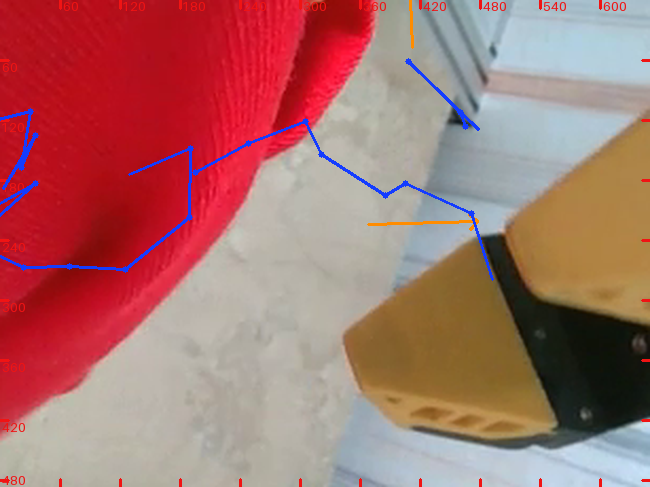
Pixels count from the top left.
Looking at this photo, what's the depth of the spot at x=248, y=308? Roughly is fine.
532 millimetres
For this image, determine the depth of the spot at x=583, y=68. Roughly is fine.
816 millimetres
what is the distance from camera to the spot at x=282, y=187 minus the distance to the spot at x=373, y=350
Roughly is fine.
320 millimetres
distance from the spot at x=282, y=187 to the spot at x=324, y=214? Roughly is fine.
71 millimetres
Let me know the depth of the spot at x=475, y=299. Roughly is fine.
237 millimetres
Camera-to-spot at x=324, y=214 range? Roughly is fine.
600 millimetres
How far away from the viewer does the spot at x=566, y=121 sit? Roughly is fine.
807 millimetres
